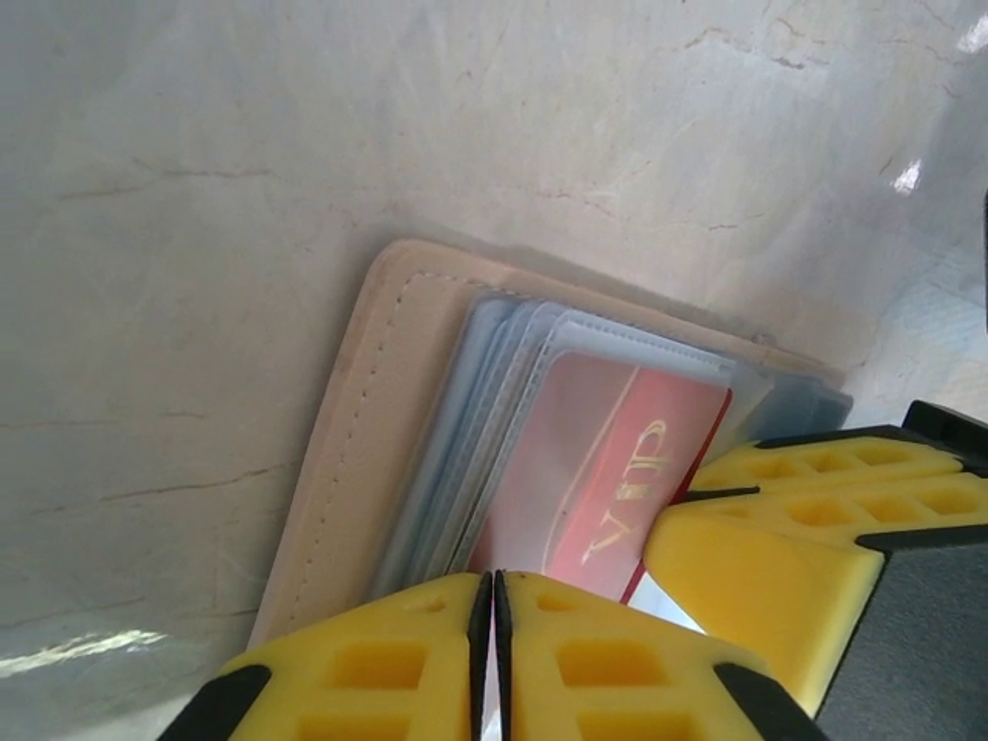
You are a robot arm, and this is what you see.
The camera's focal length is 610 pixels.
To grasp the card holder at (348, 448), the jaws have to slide left.
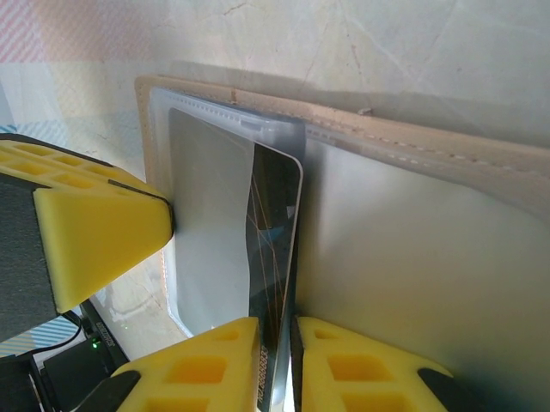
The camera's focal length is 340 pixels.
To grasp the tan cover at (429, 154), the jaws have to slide right.
